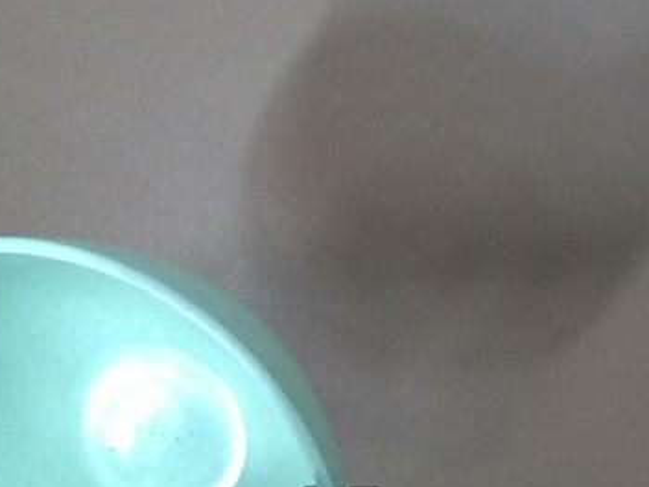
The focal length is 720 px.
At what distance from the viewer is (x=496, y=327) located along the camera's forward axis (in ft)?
0.839

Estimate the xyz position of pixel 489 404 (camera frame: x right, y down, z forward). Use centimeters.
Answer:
(6.3, 6.1, 26.5)

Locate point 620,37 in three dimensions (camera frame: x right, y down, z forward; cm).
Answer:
(9.2, -6.4, 21.5)

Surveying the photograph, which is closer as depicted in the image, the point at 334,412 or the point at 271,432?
the point at 271,432

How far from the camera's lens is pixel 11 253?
0.172m

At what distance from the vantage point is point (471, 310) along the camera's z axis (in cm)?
25.7

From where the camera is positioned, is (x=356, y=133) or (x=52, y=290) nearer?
(x=52, y=290)

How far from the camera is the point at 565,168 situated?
0.232 m

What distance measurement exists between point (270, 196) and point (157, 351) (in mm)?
83

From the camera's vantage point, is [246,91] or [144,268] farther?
[246,91]

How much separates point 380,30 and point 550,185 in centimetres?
7.6

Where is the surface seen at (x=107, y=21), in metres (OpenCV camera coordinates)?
(-0.077, -0.080, 0.265)

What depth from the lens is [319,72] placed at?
24.8 cm

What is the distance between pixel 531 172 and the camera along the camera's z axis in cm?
23.5

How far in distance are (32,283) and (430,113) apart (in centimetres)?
13.3

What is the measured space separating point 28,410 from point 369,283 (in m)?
0.120

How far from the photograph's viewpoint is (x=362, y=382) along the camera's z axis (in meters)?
0.277

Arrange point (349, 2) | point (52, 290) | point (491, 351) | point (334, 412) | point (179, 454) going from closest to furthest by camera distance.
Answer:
point (52, 290)
point (179, 454)
point (349, 2)
point (491, 351)
point (334, 412)

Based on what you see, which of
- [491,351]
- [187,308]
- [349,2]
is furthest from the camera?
[491,351]

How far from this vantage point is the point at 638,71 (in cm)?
21.6

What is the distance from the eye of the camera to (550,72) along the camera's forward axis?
0.224 metres

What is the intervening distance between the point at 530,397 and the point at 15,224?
8.51 inches

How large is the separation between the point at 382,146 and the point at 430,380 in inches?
3.57
